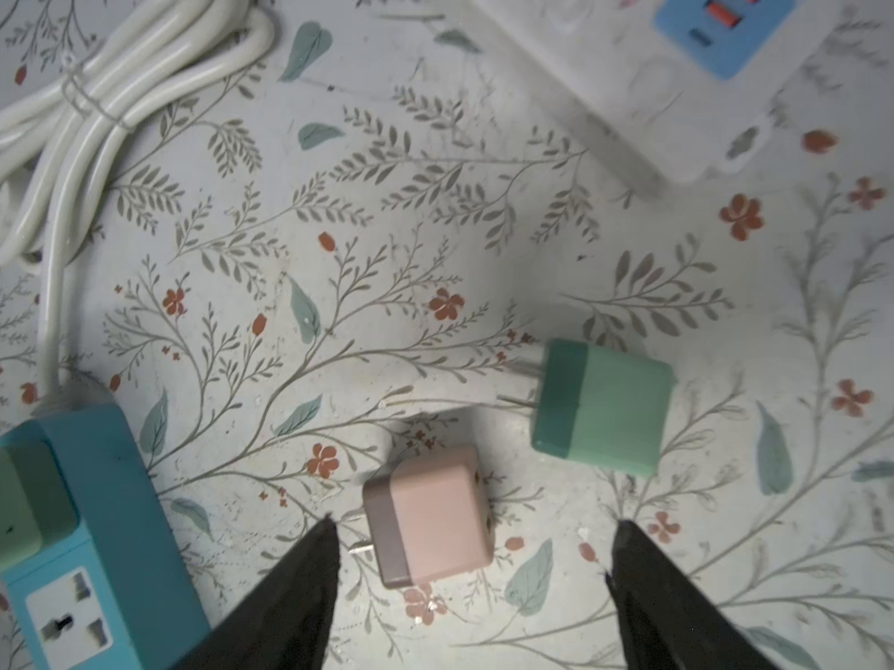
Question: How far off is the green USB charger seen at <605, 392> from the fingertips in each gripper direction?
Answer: 4.8 centimeters right, 0.7 centimeters up and 4.8 centimeters forward.

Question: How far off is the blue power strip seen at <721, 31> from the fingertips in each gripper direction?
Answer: 8.6 centimeters right, 11.4 centimeters up and 9.4 centimeters forward.

